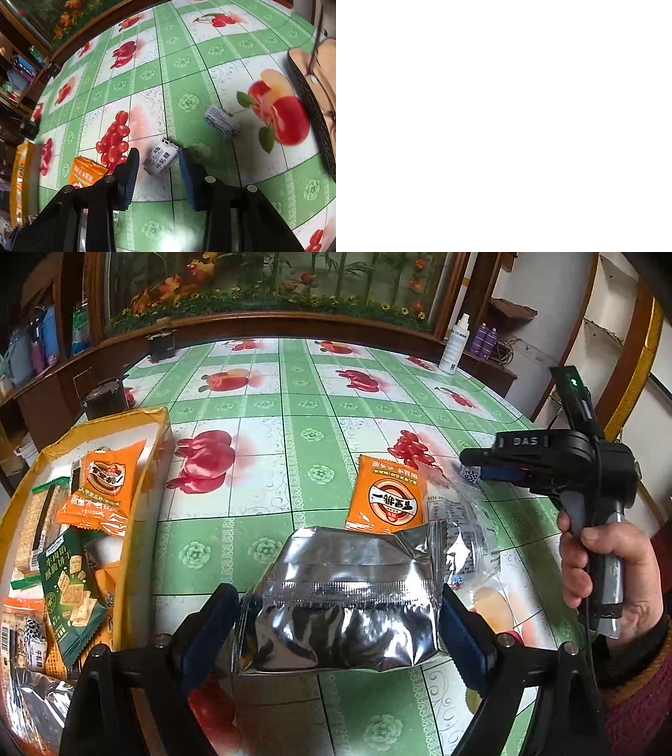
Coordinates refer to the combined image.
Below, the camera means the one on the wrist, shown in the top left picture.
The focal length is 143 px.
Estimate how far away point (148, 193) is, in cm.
12.3
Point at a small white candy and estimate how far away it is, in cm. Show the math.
Position in the image: (161, 158)
Edge pixels: (149, 174), (173, 142)
Size in the image = sqrt((173 - 149)^2 + (174 - 142)^2) = 40 px
Actual size: about 3.5 cm
Depth = focal length * actual size / size in the image = 143 * 3.5 / 40 = 12.5 cm
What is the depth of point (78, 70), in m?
0.355
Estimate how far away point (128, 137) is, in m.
0.163
